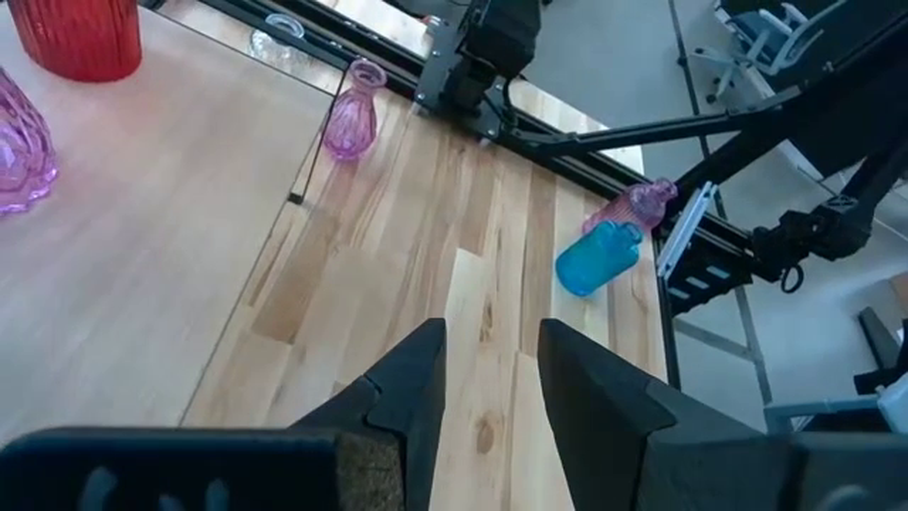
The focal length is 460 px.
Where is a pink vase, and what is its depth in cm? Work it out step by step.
Position in the image: (351, 121)
Endpoints: (343, 161), (368, 62)
Span in the image = √((368 - 343)² + (161 - 62)²) = 102 px
Real span ≈ 11.0 cm
Distance from the camera = focal length × real span / span in the image = 460 × 11.0 / 102 = 49.6 cm
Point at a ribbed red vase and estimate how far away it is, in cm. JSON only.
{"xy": [77, 33], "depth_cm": 25.5}
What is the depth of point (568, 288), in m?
0.588
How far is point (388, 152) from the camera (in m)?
0.565
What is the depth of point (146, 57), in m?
0.305
